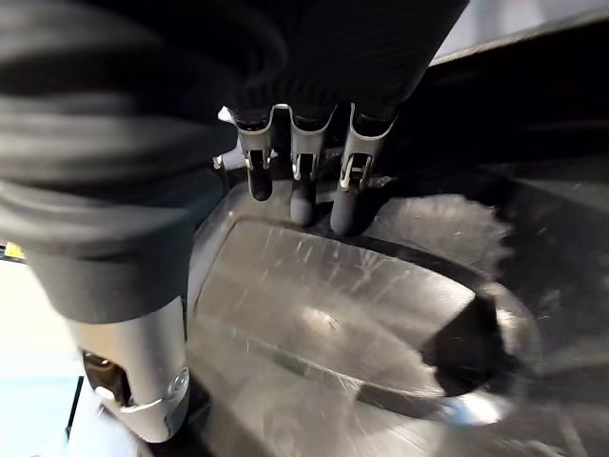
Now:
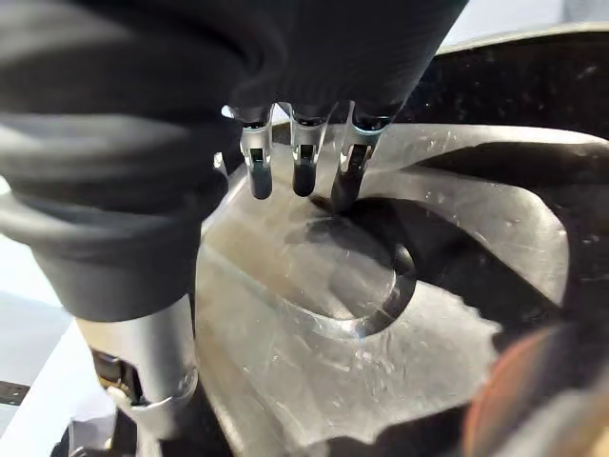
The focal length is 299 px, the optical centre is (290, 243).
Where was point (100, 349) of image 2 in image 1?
on the gripper
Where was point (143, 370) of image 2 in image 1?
on the gripper
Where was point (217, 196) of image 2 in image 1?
on the gripper
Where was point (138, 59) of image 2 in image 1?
on the gripper
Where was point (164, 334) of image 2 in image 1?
on the gripper
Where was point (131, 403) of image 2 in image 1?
on the gripper
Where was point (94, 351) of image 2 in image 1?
on the gripper
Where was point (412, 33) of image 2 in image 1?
on the gripper
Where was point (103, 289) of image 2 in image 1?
on the gripper
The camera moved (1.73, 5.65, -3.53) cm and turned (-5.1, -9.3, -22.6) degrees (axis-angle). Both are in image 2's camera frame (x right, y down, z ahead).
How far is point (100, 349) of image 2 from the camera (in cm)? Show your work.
Same point in image 1: it moves with the camera, so can't triangulate
Estimated depth ≈ 7.0 cm
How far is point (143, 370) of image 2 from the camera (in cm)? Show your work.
Same point in image 1: it moves with the camera, so can't triangulate
Estimated depth ≈ 7.4 cm
